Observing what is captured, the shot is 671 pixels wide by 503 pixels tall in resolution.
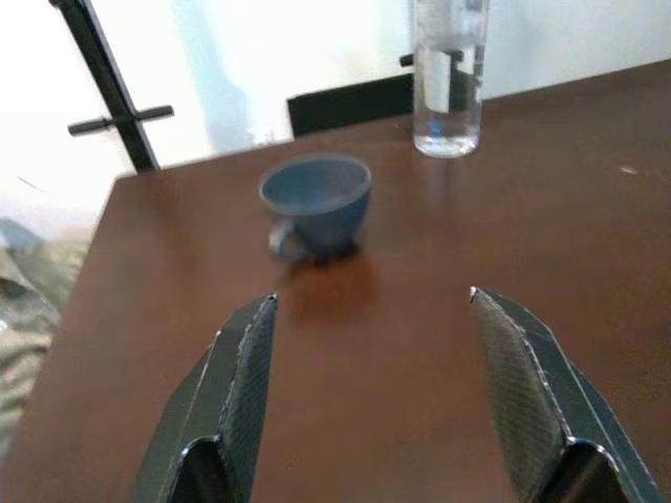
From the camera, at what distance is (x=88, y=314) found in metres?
0.397

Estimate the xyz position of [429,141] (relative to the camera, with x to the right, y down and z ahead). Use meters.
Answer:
(0.108, -0.131, 0.515)

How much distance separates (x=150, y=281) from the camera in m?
0.427

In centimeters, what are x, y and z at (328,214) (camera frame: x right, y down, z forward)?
(-0.9, -3.0, 35.5)

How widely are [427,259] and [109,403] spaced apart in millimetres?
282

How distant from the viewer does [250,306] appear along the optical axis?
0.327 feet

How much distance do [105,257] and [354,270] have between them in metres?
0.290

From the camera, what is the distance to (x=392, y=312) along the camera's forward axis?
1.139ft

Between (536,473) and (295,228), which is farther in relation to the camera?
(295,228)

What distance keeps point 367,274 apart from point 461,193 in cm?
15.6

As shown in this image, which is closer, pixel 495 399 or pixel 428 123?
pixel 495 399

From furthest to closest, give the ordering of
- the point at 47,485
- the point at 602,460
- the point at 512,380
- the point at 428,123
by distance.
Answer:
the point at 428,123 → the point at 47,485 → the point at 512,380 → the point at 602,460

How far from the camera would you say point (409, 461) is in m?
0.252

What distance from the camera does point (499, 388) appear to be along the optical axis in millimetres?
92

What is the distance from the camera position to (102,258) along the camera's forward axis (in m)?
0.476

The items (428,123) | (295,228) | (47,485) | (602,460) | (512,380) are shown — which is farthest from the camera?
(428,123)

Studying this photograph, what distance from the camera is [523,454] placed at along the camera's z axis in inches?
3.09

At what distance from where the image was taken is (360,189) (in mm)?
372

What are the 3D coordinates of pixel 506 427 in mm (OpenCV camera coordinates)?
(34, 36, 87)

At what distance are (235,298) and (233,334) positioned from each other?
312mm

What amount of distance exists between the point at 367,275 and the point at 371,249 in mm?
35

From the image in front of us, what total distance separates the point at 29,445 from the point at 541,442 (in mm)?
350

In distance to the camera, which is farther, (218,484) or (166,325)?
(166,325)
